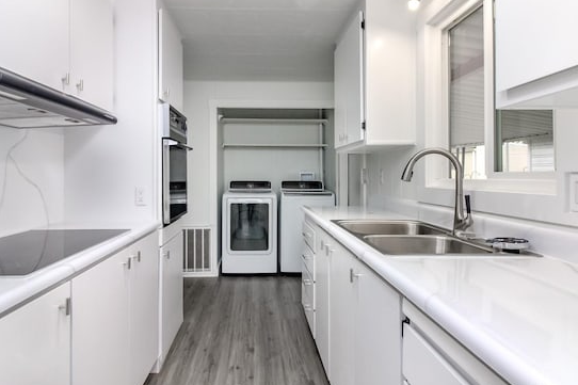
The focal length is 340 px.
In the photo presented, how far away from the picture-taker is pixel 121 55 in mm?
1955

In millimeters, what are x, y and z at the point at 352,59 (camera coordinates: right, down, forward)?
(427, -908, 2303)

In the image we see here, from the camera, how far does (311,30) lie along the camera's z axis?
256 cm

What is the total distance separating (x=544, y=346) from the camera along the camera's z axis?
53 centimetres

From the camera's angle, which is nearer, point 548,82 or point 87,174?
point 548,82

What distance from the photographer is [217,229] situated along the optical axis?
385cm

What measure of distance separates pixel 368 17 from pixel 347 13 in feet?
0.99

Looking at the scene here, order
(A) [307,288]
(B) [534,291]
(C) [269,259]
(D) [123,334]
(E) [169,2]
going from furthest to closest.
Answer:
(C) [269,259] > (A) [307,288] > (E) [169,2] > (D) [123,334] > (B) [534,291]

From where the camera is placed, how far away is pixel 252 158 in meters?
4.65

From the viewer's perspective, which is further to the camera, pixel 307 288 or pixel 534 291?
pixel 307 288

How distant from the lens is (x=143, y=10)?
1.96m

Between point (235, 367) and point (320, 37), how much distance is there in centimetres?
245

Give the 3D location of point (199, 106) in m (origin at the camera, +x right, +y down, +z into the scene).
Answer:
(-1.03, -1.00, 3.82)

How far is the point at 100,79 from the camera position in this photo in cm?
178

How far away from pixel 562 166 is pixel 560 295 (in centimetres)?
54

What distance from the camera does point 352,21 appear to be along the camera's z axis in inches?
90.5

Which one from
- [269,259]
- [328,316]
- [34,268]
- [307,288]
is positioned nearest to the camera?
[34,268]

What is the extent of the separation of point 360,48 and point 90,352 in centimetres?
210

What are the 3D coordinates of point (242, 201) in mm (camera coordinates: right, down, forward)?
(-540, 95, 3869)

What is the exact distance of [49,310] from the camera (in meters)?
0.92

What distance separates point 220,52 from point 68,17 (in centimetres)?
162

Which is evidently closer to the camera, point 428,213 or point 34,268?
point 34,268

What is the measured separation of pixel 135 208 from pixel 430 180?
1.75m
